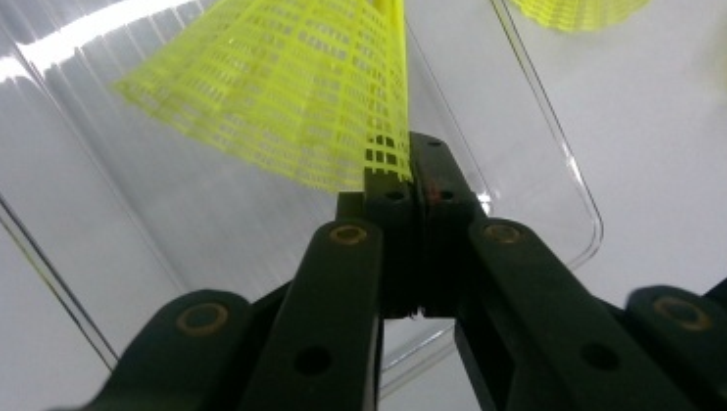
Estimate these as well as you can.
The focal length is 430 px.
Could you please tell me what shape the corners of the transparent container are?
Rounded
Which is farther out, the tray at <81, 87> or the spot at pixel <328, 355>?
the tray at <81, 87>
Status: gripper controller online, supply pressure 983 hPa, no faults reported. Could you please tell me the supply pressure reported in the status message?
983 hPa
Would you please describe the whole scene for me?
A black gripper is holding a bright yellow mesh object, which looks like the skirt of a badminton shuttlecock, above a clear plastic container. The container rests on a pale surface, and part of another yellow mesh object is visible near the top right.
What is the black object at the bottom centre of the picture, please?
A robotic gripper
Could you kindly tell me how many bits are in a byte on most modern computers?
Eight bits
